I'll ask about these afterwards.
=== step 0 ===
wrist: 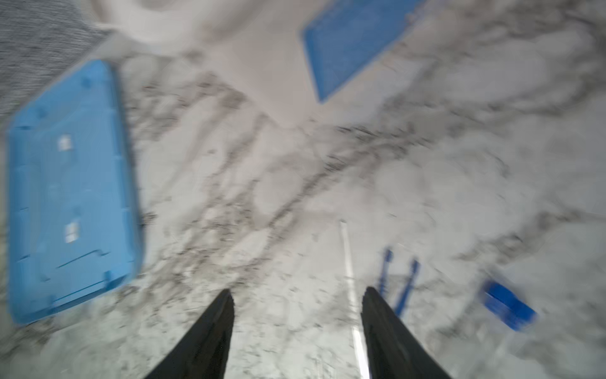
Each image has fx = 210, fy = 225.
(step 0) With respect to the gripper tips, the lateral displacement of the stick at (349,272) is 5.7 cm right.
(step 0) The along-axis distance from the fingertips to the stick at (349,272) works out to 8.8 cm.
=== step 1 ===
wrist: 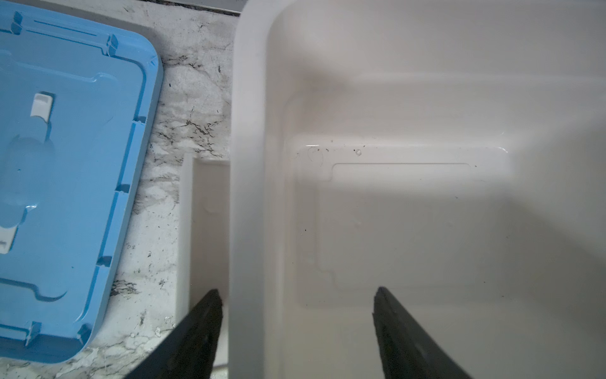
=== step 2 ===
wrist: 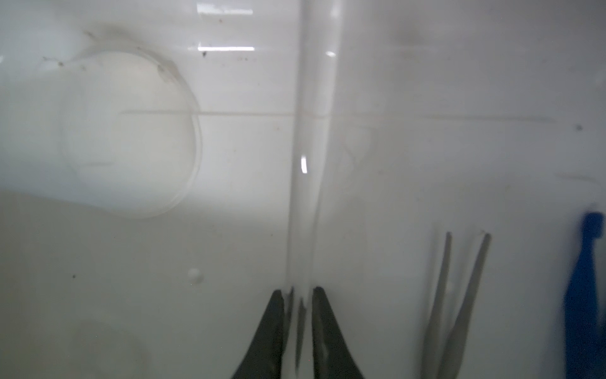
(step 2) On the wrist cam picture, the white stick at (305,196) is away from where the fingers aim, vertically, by 4.3 cm up.
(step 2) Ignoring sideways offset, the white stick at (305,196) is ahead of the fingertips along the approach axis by 1.4 cm.
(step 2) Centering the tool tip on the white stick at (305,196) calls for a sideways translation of 0.6 cm right.
